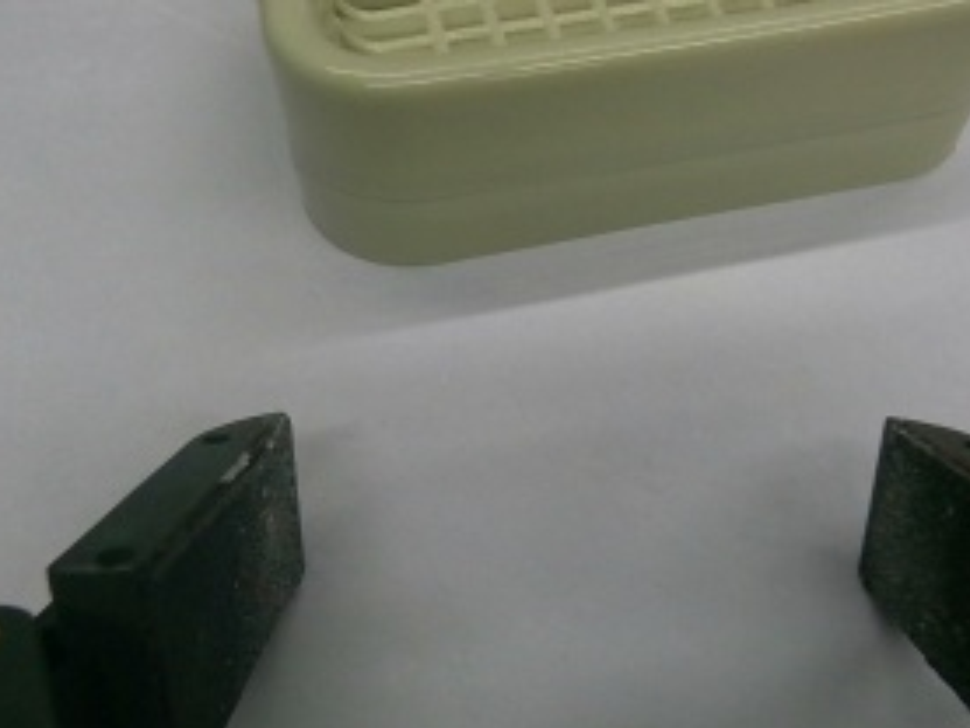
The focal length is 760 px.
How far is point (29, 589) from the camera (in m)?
0.101
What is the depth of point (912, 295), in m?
0.124
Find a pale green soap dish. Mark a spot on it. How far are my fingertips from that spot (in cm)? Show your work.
Where the fingertips would meet: at (572, 470), depth ≈ 11.4 cm
Pale green soap dish: at (509, 124), depth ≈ 10.7 cm
Forward = object depth − fingertip depth = 10.7 − 11.4 = -0.7 cm
Right of the fingertips ≈ -0.9 cm
Down from the fingertips ≈ -4.9 cm
Straight-line distance = √(forward² + right² + down²) = √((-0.7)² + (-0.9)² + (-4.9)²) = 5.0 cm
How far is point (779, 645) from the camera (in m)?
0.097
